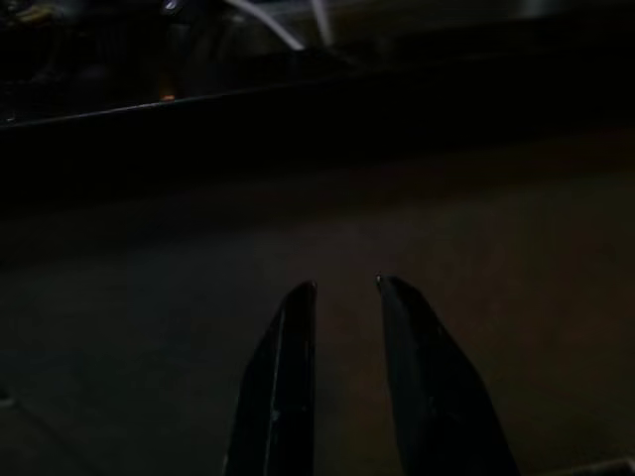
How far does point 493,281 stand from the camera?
369 millimetres

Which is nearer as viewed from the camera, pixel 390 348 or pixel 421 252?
pixel 390 348

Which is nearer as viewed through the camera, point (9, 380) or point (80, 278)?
point (80, 278)

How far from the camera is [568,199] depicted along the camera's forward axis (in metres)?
0.325

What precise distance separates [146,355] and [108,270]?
0.359 feet

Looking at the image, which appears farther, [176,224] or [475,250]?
[475,250]

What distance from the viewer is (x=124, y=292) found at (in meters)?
0.326

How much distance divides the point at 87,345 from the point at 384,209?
28.9 cm

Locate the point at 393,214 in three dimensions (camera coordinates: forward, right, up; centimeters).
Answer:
(30.9, 5.6, 1.2)

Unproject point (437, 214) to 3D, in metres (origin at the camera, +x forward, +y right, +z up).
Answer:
(0.315, 0.092, 0.012)

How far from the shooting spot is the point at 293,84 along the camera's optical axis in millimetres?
217

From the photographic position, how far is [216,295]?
338 mm

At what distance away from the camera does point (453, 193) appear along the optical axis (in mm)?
305

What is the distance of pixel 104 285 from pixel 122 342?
0.074 m

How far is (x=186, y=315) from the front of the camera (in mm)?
350

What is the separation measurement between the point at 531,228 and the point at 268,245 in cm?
21.9

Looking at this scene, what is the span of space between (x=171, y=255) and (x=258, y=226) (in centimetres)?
7.2

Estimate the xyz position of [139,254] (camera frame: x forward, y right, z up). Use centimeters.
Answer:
(30.3, -13.5, -1.8)

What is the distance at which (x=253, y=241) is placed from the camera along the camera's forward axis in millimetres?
306

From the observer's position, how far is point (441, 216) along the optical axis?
31.8 centimetres

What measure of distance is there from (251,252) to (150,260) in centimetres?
7.7

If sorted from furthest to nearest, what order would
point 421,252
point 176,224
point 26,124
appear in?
point 421,252, point 176,224, point 26,124

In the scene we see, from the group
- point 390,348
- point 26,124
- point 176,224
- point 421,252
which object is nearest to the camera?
point 390,348
